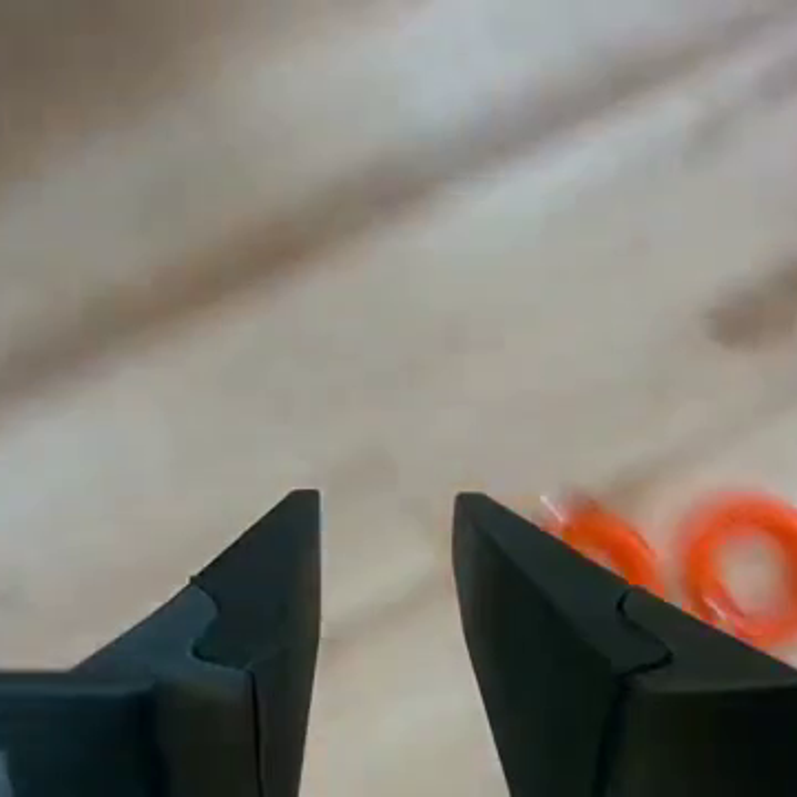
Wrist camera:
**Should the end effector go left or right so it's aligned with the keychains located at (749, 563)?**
Looks like right.

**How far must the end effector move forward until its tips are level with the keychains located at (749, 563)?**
Still 8.8 centimetres.

